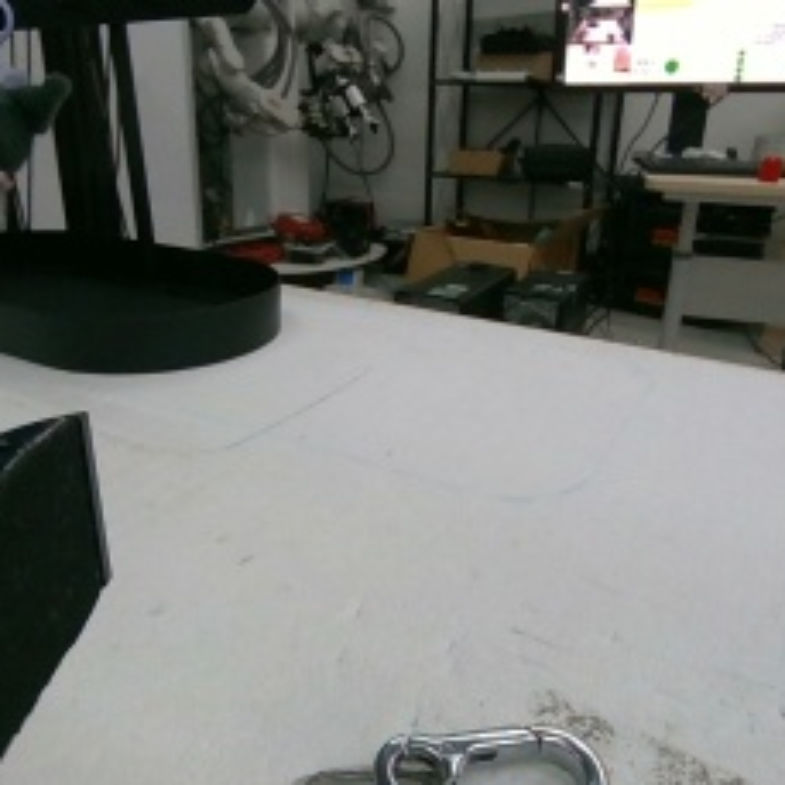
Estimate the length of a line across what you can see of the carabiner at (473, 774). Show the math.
True size ≈ 4.7 cm
Edges: (375, 774), (605, 774)
Apparent size = 605 − 375 = 230 px
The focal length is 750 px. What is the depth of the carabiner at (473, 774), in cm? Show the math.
Distance from the camera = focal length × true size / apparent size = 750 × 4.7 / 230 = 15.3 cm
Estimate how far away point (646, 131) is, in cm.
291.0
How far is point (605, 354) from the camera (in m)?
0.415
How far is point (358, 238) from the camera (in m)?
3.476
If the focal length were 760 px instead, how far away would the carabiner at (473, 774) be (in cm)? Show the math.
Distance from the camera = focal length × true size / apparent size = 760 × 4.7 / 230 = 15.5 cm
